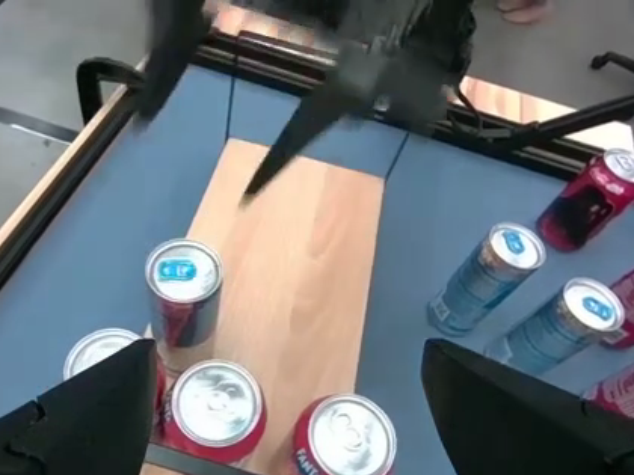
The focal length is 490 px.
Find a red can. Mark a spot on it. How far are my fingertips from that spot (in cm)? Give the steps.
Where the fingertips would meet: at (291, 361), depth ~ 11.0 cm
Red can: at (606, 189), depth ~ 53.3 cm
Ahead = object depth - fingertip depth = 53.3 - 11.0 = 42.3 cm
Right of the fingertips ~ 38.7 cm
Down from the fingertips ~ -11.5 cm
Total distance = sqrt(ahead**2 + right**2 + down**2) = sqrt(42.3**2 + 38.7**2 + (-11.5)**2) = 58.5 cm
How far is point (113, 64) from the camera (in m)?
0.661
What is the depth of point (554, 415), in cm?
6.9
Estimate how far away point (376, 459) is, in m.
0.285
